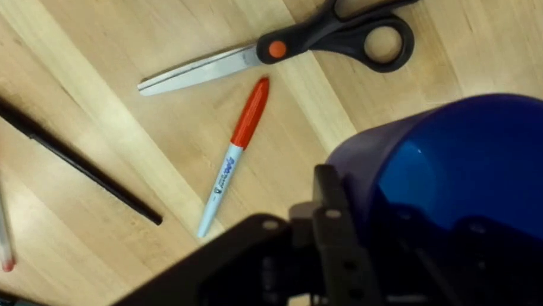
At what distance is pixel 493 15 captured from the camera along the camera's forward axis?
0.29m

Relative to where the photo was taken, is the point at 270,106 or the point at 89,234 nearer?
the point at 270,106

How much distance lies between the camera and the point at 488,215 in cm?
19.8

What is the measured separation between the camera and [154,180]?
0.33 meters

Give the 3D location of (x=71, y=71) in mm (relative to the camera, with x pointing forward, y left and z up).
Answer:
(291, 134, 55)

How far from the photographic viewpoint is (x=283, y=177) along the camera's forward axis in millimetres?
334

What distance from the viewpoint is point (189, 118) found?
1.015ft

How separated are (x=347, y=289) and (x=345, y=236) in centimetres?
2.5

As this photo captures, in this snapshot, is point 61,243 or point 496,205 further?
point 61,243

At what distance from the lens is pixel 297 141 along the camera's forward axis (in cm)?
32.1

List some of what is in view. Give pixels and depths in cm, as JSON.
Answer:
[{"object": "black pen", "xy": [69, 156], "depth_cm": 31.5}, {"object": "cup", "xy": [527, 171], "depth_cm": 17.2}, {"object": "red-capped marker", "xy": [230, 158], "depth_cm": 31.4}]

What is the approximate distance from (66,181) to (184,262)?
0.26m

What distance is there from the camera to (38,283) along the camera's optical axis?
14.66 inches

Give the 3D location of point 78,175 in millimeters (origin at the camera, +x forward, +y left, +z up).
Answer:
(327, 145, -17)

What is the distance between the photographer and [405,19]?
285 millimetres

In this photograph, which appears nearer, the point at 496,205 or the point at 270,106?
the point at 496,205

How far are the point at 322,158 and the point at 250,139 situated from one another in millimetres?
56

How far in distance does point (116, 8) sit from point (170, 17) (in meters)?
0.03
